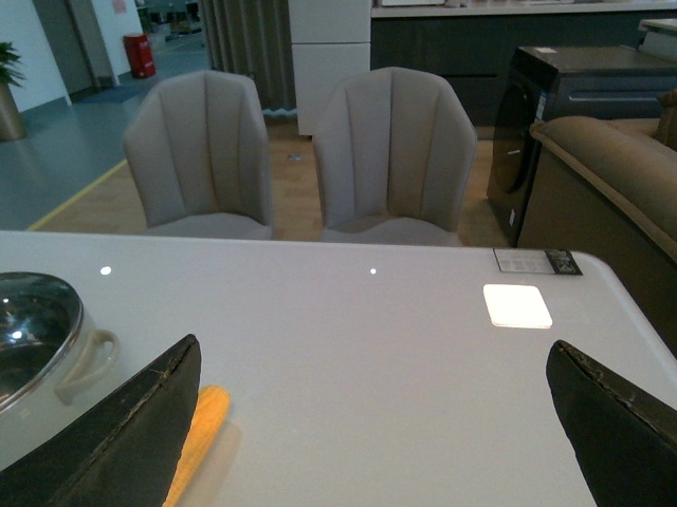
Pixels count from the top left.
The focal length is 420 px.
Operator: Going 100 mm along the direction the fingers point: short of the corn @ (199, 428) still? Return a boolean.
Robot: True
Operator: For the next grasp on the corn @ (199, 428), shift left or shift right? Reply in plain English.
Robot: Relative to the gripper, the corn @ (199, 428) is on the left.
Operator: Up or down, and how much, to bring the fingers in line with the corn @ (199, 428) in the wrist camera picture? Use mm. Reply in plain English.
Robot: The vertical component of the corn @ (199, 428)'s offset from the gripper axis, in the wrist image, is 293 mm down.
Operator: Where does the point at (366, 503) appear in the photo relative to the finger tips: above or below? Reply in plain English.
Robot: The point at (366, 503) appears below the finger tips in the photo.
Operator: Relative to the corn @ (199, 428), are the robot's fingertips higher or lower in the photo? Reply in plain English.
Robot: The robot's fingertips are higher in the photo.
